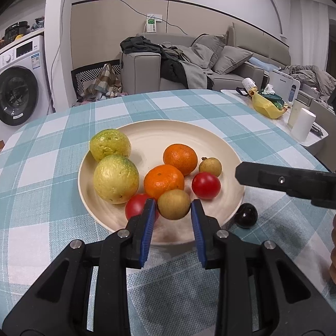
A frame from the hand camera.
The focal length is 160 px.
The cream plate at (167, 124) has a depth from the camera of 0.280 m.
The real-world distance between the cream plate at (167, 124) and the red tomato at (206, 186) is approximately 0.151 m.
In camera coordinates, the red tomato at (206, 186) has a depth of 0.176 m.
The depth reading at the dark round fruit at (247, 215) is 0.155 m.
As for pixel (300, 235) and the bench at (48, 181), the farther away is the bench at (48, 181).
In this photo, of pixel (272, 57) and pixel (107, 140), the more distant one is pixel (272, 57).
